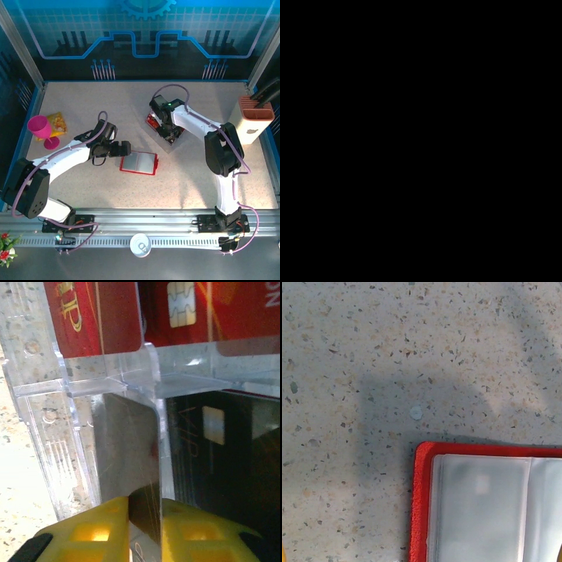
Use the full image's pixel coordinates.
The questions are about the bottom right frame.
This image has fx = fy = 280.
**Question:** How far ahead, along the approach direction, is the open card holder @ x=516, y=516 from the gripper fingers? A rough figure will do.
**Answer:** Approx. 6 cm.

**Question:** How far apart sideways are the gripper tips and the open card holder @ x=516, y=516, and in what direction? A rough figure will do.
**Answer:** Close to 6 cm right.

